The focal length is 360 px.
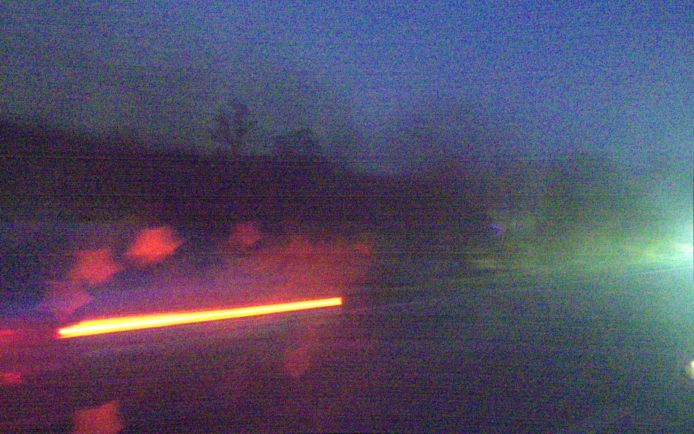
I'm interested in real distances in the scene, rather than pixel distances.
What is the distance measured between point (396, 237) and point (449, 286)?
4.79 meters

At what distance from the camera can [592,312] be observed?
5934 millimetres

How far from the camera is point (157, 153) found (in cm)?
966

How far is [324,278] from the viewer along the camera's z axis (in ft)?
10.9

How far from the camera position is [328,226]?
11.4m

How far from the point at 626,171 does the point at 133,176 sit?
25286 mm

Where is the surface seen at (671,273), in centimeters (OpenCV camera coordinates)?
(963, 156, 1065)

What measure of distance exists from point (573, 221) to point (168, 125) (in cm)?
1986

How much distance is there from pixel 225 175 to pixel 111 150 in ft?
10.0

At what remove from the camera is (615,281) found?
9.06 metres

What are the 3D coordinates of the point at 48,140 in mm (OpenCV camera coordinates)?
(-8004, -2017, 9465)

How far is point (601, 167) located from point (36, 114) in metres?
25.2

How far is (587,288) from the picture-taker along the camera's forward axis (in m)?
8.15

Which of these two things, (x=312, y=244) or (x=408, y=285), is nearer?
(x=408, y=285)

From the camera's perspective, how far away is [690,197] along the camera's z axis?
26.4m

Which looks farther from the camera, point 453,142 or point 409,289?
point 453,142

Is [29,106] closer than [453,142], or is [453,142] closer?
[29,106]

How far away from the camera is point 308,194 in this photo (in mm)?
11726

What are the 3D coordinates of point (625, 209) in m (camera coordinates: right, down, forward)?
(16.43, -0.60, 21.19)

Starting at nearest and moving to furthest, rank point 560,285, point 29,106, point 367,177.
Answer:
point 560,285, point 29,106, point 367,177

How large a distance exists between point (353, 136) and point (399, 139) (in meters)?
1.80

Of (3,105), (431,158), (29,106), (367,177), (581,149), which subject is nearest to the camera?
(3,105)

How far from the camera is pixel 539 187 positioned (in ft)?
51.8
